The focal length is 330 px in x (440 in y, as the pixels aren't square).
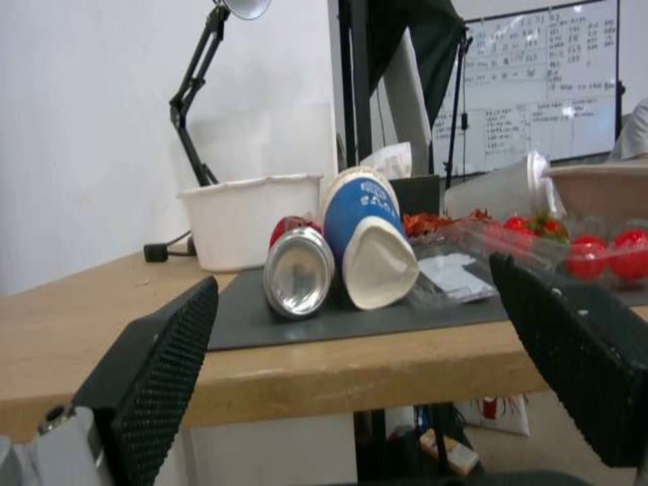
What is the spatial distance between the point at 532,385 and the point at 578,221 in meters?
0.22

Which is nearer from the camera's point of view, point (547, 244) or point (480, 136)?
point (547, 244)

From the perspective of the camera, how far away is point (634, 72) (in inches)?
97.97

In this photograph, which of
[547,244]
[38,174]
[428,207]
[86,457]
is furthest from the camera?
[38,174]

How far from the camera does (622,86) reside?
2.49 m

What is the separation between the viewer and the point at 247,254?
44.9cm

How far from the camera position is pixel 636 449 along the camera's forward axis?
68 millimetres

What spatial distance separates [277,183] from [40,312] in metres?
0.30

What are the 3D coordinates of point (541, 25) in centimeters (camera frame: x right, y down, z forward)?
(165.8, -126.2, 243.1)

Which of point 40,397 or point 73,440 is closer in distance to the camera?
point 73,440

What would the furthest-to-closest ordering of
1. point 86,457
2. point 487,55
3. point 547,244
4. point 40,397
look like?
1. point 487,55
2. point 547,244
3. point 40,397
4. point 86,457

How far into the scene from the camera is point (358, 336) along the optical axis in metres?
0.23

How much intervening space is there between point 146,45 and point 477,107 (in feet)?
7.92

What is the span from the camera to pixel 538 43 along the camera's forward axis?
96.34 inches

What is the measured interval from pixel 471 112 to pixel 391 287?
2.64 m

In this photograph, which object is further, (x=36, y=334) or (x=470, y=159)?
(x=470, y=159)

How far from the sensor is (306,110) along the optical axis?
761mm

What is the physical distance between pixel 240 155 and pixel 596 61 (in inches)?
116.58

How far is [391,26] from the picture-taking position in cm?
90.6

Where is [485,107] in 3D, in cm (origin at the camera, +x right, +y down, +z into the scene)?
(126.9, -81.8, 251.3)

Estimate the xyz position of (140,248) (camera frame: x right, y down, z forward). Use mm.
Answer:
(-470, 0, 852)

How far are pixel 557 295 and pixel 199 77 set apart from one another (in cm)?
69.9

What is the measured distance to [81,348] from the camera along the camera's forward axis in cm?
27.2
